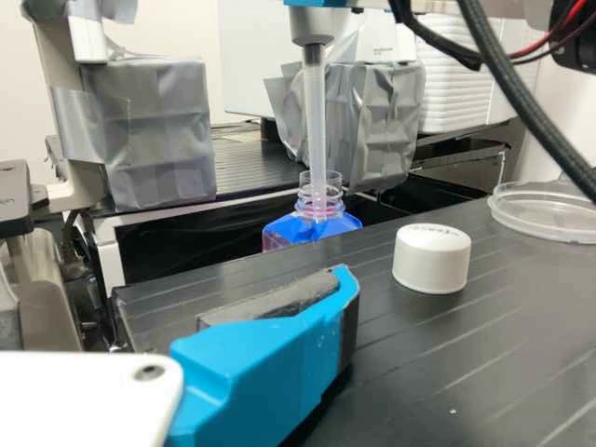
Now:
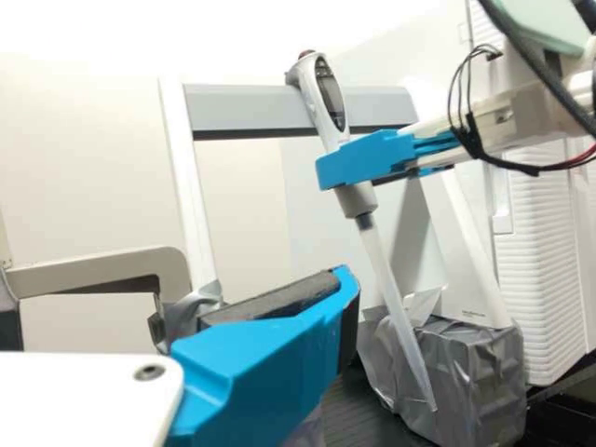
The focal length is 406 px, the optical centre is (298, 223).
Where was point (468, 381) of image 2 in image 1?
[361, 104]
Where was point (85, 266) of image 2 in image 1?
out of view
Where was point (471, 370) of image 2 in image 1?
[366, 93]
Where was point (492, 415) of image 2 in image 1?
[379, 146]
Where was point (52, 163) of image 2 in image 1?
out of view
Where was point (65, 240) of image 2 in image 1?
out of view
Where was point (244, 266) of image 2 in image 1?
[176, 58]
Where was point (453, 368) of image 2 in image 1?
[351, 95]
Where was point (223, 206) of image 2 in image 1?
out of view
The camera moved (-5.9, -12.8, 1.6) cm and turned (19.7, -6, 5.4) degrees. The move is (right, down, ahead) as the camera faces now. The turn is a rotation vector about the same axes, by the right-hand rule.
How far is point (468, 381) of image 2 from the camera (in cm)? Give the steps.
In image 1: (361, 104)
Lens distortion: small
With the camera's turn undone = (361, 104) rotated by (-19.7, 6, -5.4) degrees = (397, 239)
Shift in y = 239 - 381 = -142 px
Pixels from centre = 239 - 223 = 16 px
Depth = (focal length * move down - pixels from centre * move ahead) / shift = (406 * (-12.8) - 16 * 1.6) / (-142) = (-5196.8 - 25.6) / (-142) = -5222.4 / (-142) = 36.8 cm
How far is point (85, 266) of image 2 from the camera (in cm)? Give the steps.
In image 1: out of view, so can't triangulate
Depth ≈ 28.6 cm
